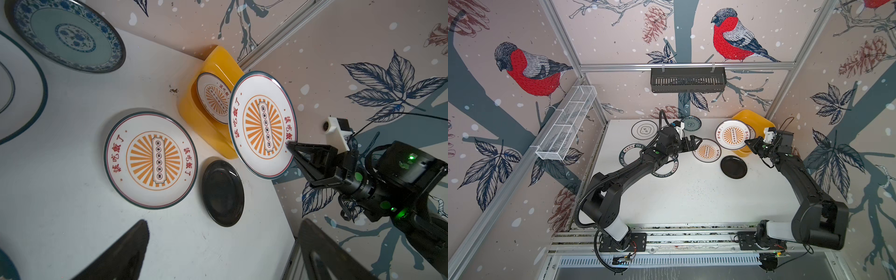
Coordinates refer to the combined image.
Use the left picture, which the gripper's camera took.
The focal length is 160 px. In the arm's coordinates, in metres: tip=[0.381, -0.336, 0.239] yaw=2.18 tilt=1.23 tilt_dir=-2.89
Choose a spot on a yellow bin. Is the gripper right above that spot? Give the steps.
Yellow bin: pixel (206, 121)
Going straight down, the gripper lands at: (108, 244)
Gap right in the image ≈ 0.097 m
Gap up in the image ≈ 0.223 m
Image right, in the arm's axes = (cos(yaw), sin(yaw)) = (cos(2.18), sin(2.18)) = (-0.572, 0.820)
Image up, in the arm's axes = (-sin(yaw), cos(yaw)) = (-0.820, -0.572)
Move = gap right * image right + gap up * image up = 0.097 * (-0.572, 0.820) + 0.223 * (-0.820, -0.572) = (-0.238, -0.048) m
Goal = tip + move = (0.381, -0.336) + (-0.238, -0.048) = (0.143, -0.384) m
Length of the move = sqrt((-0.238)^2 + (-0.048)^2) = 0.243 m
Lined up (within 0.02 m)? 0.243 >= 0.02, so no
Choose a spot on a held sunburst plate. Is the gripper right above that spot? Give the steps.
Held sunburst plate: pixel (263, 125)
Going straight down, the gripper lands at: (108, 244)
Gap right in the image ≈ 0.138 m
Gap up in the image ≈ 0.170 m
Image right, in the arm's axes = (cos(yaw), sin(yaw)) = (cos(2.18), sin(2.18)) = (-0.572, 0.820)
Image up, in the arm's axes = (-sin(yaw), cos(yaw)) = (-0.820, -0.572)
Move = gap right * image right + gap up * image up = 0.138 * (-0.572, 0.820) + 0.170 * (-0.820, -0.572) = (-0.218, 0.016) m
Goal = tip + move = (0.381, -0.336) + (-0.218, 0.016) = (0.163, -0.320) m
Length of the move = sqrt((-0.218)^2 + 0.016^2) = 0.219 m
Lined up (within 0.02 m)? 0.219 >= 0.02, so no
